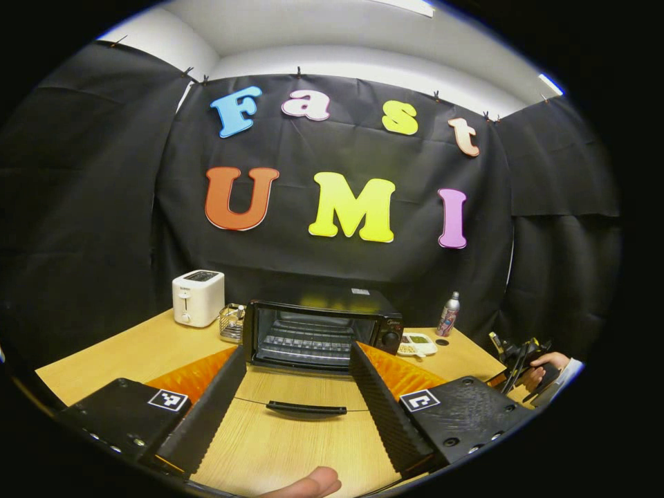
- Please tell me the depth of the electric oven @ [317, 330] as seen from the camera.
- ~23.4 in.
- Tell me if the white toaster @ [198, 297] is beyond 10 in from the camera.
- Yes.
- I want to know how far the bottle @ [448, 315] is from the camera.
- ~26.5 in.
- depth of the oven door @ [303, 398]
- ~13.5 in.
